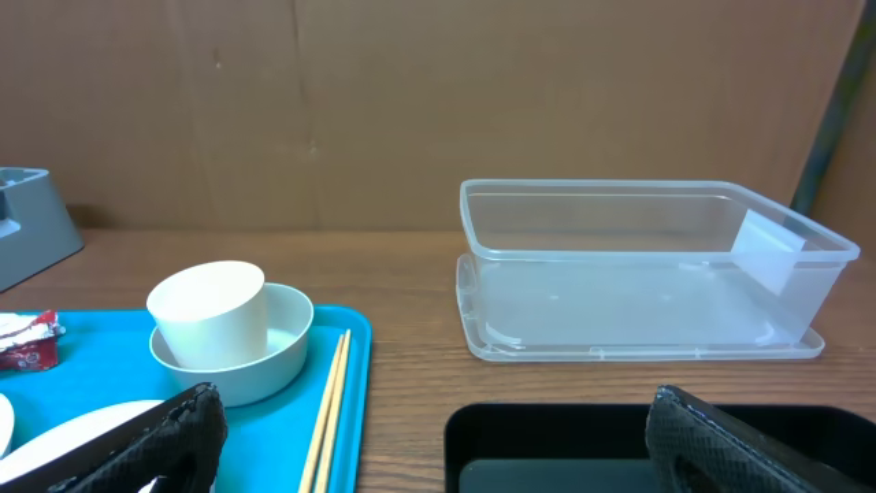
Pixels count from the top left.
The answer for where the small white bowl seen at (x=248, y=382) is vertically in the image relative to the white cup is down.
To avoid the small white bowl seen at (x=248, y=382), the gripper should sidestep right.
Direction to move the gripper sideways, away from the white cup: right.
